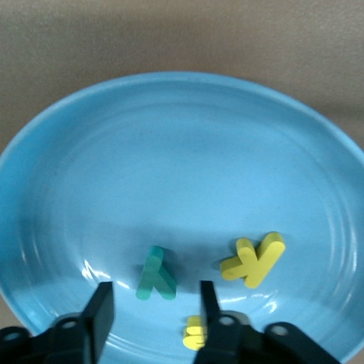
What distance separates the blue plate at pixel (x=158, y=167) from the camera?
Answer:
13.8 centimeters.
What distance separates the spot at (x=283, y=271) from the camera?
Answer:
15.8 centimeters.
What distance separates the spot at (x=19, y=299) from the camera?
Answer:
16.1 centimeters.
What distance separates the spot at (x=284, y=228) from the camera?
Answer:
14.6 centimeters.
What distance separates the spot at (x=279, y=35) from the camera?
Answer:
11.5 centimeters.
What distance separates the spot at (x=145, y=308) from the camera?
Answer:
18.1 centimeters.
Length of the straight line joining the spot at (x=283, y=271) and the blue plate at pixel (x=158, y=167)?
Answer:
8.7 centimeters.
